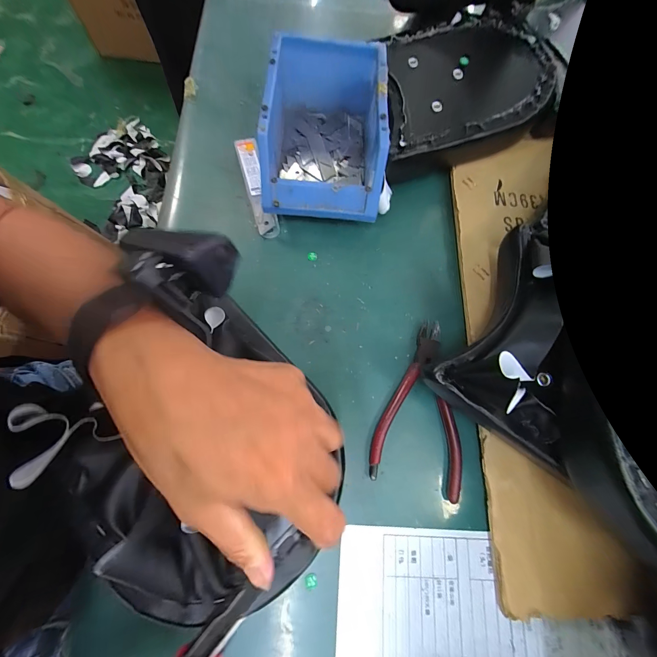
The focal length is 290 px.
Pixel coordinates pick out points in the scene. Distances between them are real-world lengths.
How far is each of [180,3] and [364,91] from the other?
0.57m

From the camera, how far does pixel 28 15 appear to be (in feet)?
4.18

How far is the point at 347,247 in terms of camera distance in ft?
1.04

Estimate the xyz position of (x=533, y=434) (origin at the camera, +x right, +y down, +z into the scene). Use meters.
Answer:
(0.152, 0.079, 0.213)

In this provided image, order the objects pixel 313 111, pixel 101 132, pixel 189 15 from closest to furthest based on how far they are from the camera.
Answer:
pixel 313 111, pixel 189 15, pixel 101 132

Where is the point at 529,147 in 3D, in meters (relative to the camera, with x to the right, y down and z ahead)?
(0.248, -0.223, 0.355)

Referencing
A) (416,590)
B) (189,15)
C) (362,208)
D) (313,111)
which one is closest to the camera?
(416,590)

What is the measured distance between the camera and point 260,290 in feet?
0.97

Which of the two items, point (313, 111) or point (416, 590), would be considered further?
point (313, 111)

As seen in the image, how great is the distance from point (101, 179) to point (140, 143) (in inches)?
8.28

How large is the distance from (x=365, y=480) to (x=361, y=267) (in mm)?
206

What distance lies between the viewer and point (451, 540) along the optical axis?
242 mm

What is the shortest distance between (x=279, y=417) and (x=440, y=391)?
0.17m

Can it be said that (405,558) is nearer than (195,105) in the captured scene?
Yes

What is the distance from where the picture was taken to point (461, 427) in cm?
26.2

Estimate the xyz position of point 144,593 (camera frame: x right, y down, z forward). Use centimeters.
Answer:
(-10.9, 15.8, 17.1)

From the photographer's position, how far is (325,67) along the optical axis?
12.28 inches

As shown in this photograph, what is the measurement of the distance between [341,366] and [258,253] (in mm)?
150

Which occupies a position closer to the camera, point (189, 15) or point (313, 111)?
point (313, 111)

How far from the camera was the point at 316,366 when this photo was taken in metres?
0.27

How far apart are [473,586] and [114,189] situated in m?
1.55

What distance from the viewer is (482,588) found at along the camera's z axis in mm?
234

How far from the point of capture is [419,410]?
0.866 feet
